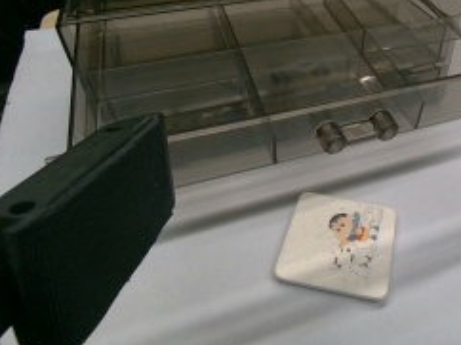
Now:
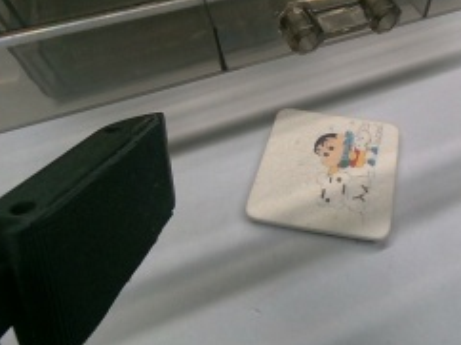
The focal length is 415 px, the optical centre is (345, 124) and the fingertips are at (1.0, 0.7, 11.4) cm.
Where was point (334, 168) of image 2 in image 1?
[345, 241]
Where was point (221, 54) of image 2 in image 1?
[275, 152]
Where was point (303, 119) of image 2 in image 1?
[321, 200]
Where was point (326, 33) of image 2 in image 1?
[348, 141]
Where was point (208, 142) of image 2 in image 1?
[245, 215]
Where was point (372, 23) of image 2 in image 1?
[379, 134]
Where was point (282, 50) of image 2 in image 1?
[315, 148]
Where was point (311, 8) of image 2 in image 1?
[338, 124]
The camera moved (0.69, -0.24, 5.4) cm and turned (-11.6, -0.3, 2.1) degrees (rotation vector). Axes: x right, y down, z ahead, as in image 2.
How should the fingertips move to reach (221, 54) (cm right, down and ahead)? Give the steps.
Match in image 1: (275, 152)
Lens distortion: small
Corrected for the turn = (275, 152) rotated by (11.6, 0.3, -2.1) degrees = (276, 70)
Disparity in x = 276 - 221 = 55 px
Pixels from centre = 276 - 345 = -69 px
Depth = (focal length × move right - pixels from centre × move ahead) / disparity = (415 × 0.69 - (-69) × 5.4) / 55 = (286.35 - (-372.6)) / 55 = 658.95 / 55 = 12.0 cm
Right of the camera = (x - centre x) × depth / focal length = (221 - 345) × 12.0 / 415 = -3.6 cm
Down from the camera = (y - centre y) × depth / focal length = (54 - 124) × 12.0 / 415 = -2.0 cm
Offset = (right, down, depth) - fingertips = (-3.6, -2.0, 12.0) - (1.0, 0.7, 11.4) = (-4.6, -2.7, 0.6) cm
If I closed now, would that point be between the fingertips? no
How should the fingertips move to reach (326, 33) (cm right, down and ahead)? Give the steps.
Match in image 1: (348, 141)
Lens distortion: small
Corrected for the turn = (348, 141) rotated by (11.6, 0.3, -2.1) degrees = (349, 56)
Disparity in x = 349 - 326 = 23 px
Pixels from centre = 349 - 345 = 4 px
Depth = (focal length × move right - pixels from centre × move ahead) / disparity = (415 × 0.69 - 4 × 5.4) / 23 = (286.35 - 21.6) / 23 = 264.75 / 23 = 11.5 cm
Right of the camera = (x - centre x) × depth / focal length = (326 - 345) × 11.5 / 415 = -0.5 cm
Down from the camera = (y - centre y) × depth / focal length = (33 - 124) × 11.5 / 415 = -2.5 cm
Offset = (right, down, depth) - fingertips = (-0.5, -2.5, 11.5) - (1.0, 0.7, 11.4) = (-1.5, -3.2, 0.1) cm
If I closed now, would that point be between the fingertips? no
